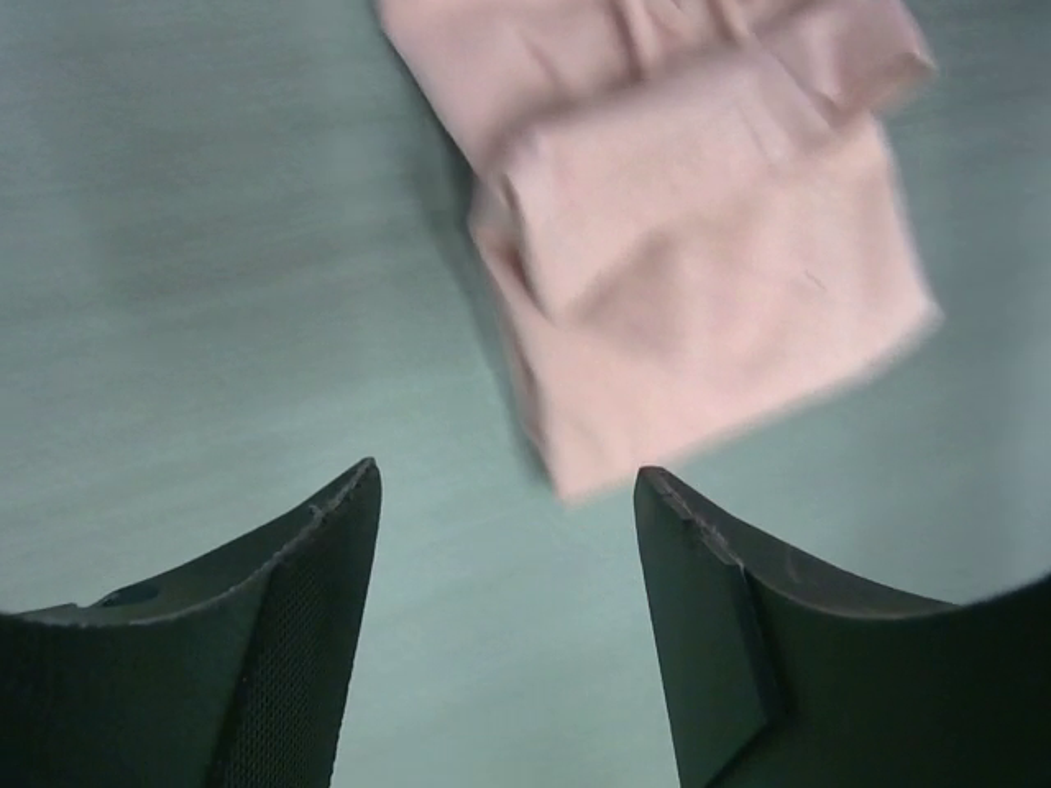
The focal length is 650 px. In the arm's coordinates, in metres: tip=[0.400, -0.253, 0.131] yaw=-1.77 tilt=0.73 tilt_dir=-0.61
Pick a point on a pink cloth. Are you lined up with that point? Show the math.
Pink cloth: pixel (692, 229)
Where the gripper would land if lowered vertically: (417, 384)
Error right in the image ~ 0.099 m
Error up in the image ~ 0.060 m
Image right, in the arm's axes = (cos(yaw), sin(yaw)) = (cos(-1.77), sin(-1.77)) = (-0.198, -0.980)
Image up, in the arm's axes = (-sin(yaw), cos(yaw)) = (0.980, -0.198)
Move = error right * image right + error up * image up = 0.099 * (-0.198, -0.980) + 0.060 * (0.980, -0.198) = (0.039, -0.109) m
Goal = tip + move = (0.400, -0.253) + (0.039, -0.109) = (0.439, -0.362) m
Distance to move = sqrt(0.039**2 + (-0.109)**2) = 0.116 m
Lined up (within 0.02 m)? 0.116 >= 0.02, so no
